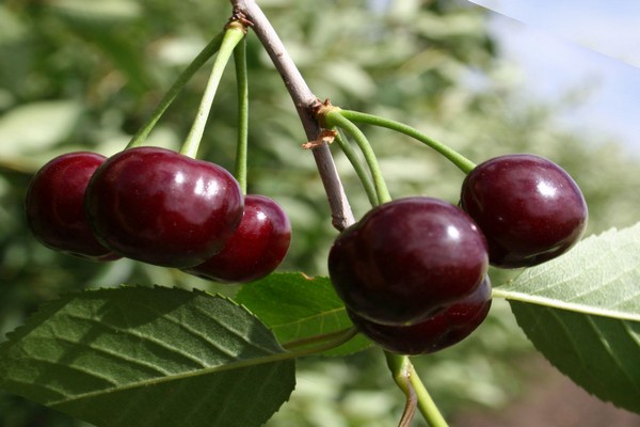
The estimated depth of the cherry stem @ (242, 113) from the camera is 24.9 centimeters.
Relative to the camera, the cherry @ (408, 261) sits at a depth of 20.3 centimeters.
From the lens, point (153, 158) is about 21.7 centimeters away.
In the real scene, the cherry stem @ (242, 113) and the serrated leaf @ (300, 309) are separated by 3.9 centimeters, point to point.
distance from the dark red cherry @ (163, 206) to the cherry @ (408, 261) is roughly 4.0 centimeters
